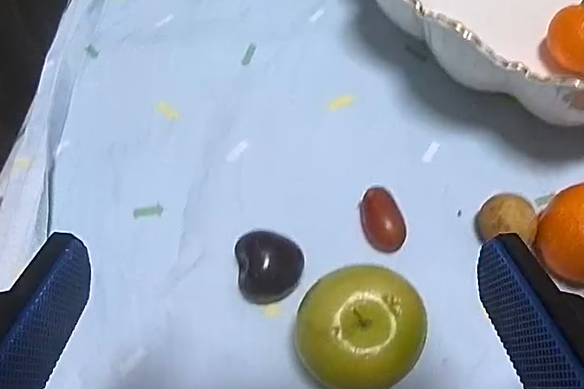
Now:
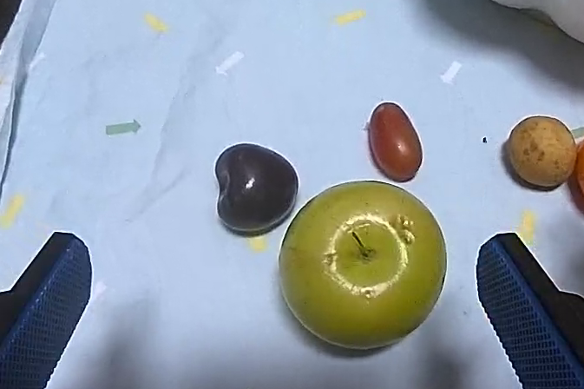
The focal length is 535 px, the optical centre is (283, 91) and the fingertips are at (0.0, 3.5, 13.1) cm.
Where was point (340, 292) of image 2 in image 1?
[346, 353]
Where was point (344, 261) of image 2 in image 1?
[347, 330]
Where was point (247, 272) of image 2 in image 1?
[265, 335]
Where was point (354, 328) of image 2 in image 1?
[356, 379]
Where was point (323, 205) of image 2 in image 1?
[328, 286]
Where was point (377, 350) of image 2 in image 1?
out of view
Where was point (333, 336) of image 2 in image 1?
[339, 385]
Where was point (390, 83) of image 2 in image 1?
[378, 166]
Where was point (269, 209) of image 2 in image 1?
[281, 283]
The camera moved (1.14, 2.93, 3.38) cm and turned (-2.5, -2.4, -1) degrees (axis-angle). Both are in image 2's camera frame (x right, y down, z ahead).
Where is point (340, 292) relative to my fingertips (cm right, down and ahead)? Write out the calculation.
Match in image 1: (346, 353)
Lens distortion: too large to triangulate
Depth by eye ~ 13.0 cm
Right of the camera ~ 1.5 cm
Down from the camera ~ 5.2 cm
From the fingertips = (right, down, depth) - fingertips = (1.5, 5.2, 13.0) - (0.0, 3.5, 13.1) = (1.5, 1.7, -0.1) cm
If I closed now, would that point be between the fingertips? maybe
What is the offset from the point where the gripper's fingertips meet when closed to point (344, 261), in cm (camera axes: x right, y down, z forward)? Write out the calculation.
Match in image 1: (347, 330)
Lens distortion: too large to triangulate
Depth by eye ~ 13.3 cm
Right of the camera ~ 1.6 cm
Down from the camera ~ 4.4 cm
From the fingertips = (right, down, depth) - fingertips = (1.6, 4.4, 13.3) - (0.0, 3.5, 13.1) = (1.6, 0.9, 0.2) cm
If I closed now, would that point be between the fingertips? yes
